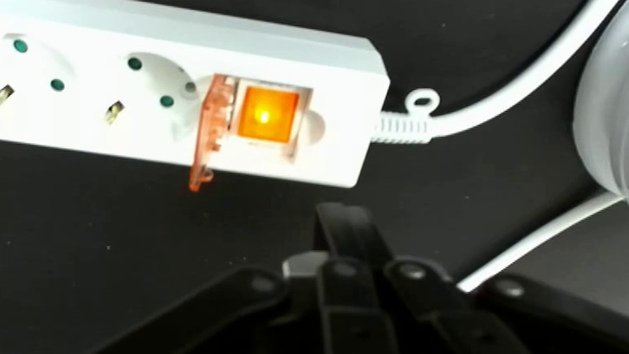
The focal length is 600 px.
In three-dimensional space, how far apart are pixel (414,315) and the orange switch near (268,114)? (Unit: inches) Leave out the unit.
4.8
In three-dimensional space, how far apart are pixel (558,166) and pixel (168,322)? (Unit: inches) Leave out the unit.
9.3
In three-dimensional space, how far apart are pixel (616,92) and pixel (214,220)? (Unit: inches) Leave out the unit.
7.0
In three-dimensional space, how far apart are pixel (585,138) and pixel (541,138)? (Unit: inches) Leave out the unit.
0.7
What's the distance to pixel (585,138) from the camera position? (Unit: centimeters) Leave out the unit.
27.4
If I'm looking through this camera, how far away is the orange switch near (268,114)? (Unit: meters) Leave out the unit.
0.220
